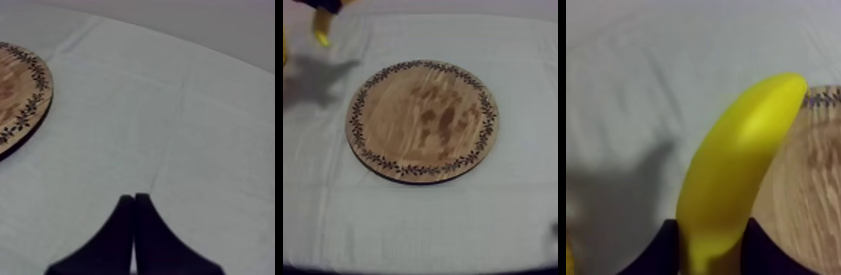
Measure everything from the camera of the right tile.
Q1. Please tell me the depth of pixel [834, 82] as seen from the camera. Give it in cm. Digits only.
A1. 40.0

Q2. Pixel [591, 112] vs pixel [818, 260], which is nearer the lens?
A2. pixel [818, 260]

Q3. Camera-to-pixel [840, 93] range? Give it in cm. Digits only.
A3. 39.6

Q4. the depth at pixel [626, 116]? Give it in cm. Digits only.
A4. 41.5

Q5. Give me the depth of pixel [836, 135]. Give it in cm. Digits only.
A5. 38.6

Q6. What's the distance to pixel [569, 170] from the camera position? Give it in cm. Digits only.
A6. 41.5

